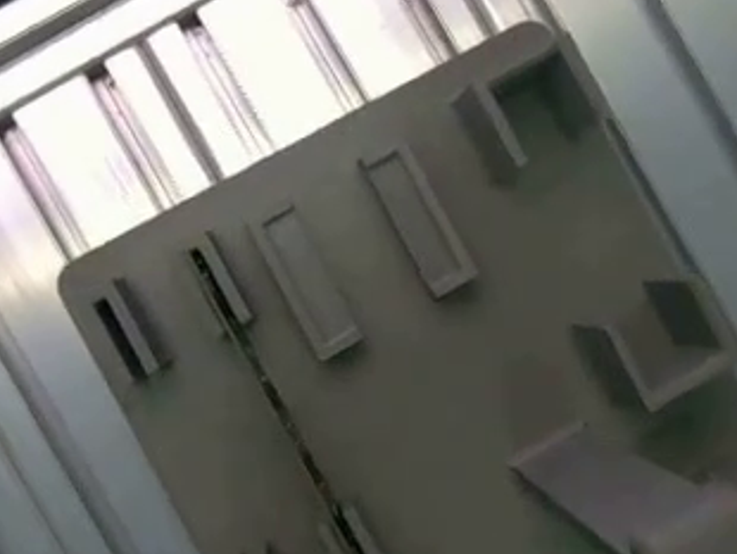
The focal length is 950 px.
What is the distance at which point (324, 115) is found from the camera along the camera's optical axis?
35.4 centimetres

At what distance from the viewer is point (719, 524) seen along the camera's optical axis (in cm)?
21.8

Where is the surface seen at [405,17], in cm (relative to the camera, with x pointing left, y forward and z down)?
(-1.4, 35.7, -9.9)

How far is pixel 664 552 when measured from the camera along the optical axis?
8.58 inches

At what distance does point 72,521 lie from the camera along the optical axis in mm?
348

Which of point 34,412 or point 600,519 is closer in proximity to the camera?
point 600,519

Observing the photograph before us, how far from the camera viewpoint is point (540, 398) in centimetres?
35.2

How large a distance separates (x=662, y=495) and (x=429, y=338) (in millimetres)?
123

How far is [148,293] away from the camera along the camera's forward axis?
0.34m

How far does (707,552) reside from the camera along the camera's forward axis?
217 millimetres

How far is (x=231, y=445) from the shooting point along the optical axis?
0.34 metres

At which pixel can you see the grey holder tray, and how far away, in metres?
(524, 279), 0.352 metres

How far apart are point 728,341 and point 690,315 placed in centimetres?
1.5

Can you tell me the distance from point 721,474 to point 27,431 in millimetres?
259

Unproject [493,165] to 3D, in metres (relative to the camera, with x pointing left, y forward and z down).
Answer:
(-0.045, 0.342, -0.040)

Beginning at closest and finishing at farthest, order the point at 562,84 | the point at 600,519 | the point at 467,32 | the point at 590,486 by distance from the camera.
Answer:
the point at 600,519 → the point at 590,486 → the point at 562,84 → the point at 467,32

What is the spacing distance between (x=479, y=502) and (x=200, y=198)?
0.496 ft

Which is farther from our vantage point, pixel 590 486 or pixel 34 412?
pixel 34 412
